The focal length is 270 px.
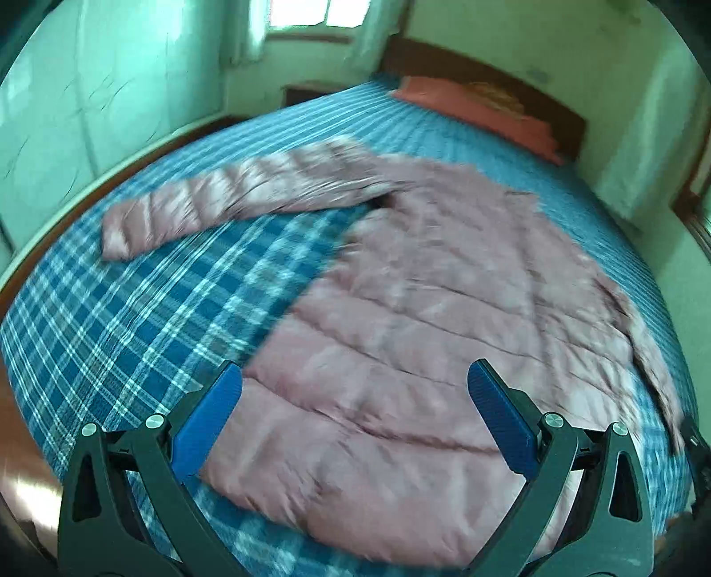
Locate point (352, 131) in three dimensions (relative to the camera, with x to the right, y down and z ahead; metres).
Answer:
(-0.007, -0.373, 0.573)

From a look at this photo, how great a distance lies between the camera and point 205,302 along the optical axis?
21.6 cm

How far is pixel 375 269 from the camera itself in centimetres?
25.9

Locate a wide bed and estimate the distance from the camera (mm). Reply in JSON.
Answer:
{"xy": [146, 320], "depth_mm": 190}

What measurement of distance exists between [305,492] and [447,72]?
6.190 feet

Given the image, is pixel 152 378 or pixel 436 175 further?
pixel 436 175

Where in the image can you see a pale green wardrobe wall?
(89,88)

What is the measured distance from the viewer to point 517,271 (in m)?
0.314

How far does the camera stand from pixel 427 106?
1.076 meters

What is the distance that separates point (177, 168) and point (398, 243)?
383 mm

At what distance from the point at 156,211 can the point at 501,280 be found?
41.4cm

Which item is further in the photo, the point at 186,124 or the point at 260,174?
the point at 186,124

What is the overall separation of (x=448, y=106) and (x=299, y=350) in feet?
4.500

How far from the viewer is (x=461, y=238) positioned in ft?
1.058

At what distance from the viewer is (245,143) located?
0.443 meters

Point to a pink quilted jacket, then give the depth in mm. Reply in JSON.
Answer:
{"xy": [421, 320], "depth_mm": 237}

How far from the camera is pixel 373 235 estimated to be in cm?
27.9

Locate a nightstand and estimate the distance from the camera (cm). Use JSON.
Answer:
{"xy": [311, 91], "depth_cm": 130.9}

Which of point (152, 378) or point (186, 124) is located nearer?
point (152, 378)

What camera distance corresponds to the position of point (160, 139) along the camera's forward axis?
135.3 centimetres

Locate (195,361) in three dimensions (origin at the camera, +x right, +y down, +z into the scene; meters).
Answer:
(-0.124, 0.056, 0.181)
